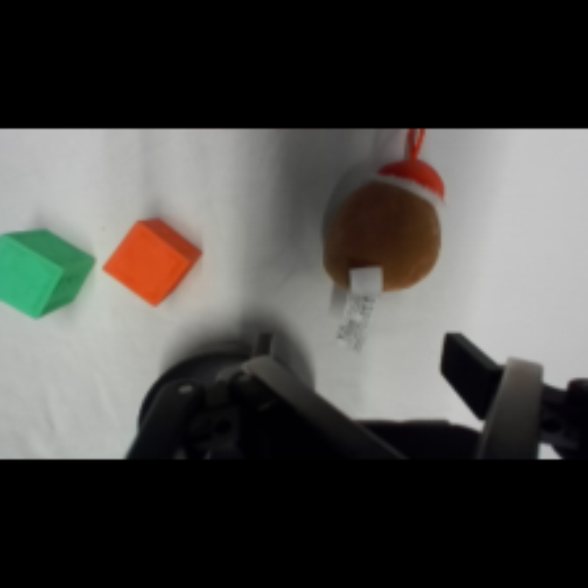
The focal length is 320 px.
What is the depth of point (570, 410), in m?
0.098
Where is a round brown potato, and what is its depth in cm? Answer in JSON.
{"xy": [384, 237], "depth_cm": 25.6}
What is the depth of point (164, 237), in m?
0.281
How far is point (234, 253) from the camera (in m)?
0.328
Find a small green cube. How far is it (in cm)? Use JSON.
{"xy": [43, 271], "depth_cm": 27.5}
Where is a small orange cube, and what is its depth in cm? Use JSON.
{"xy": [150, 261], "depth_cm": 27.7}
